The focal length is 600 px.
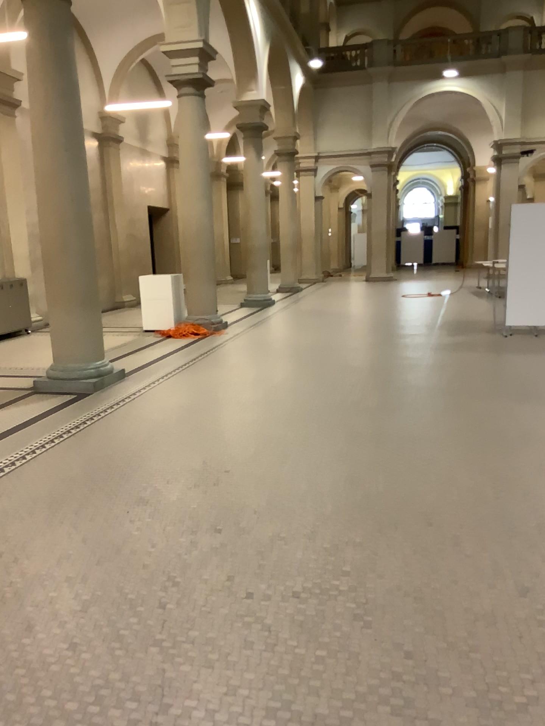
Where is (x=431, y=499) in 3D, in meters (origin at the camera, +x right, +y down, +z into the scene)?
(0.92, 0.83, 3.46)

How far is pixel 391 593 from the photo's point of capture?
2.56 meters

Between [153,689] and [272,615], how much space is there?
0.57 meters

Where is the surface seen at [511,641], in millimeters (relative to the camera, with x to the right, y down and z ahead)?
(900, 1075, 2254)

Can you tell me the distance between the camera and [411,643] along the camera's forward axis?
7.36 ft

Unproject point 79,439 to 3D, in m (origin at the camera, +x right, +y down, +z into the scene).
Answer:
(-1.52, 0.67, 4.75)

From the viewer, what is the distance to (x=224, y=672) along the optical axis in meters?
2.14

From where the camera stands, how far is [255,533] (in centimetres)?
315

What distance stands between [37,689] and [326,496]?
1893 mm

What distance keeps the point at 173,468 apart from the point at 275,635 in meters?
1.94

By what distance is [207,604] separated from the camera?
2.54m

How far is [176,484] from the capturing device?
3828 millimetres

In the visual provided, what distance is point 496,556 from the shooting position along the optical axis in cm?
283

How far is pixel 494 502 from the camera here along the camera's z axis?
340cm

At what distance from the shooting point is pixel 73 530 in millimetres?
3242

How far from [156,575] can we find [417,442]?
2327mm
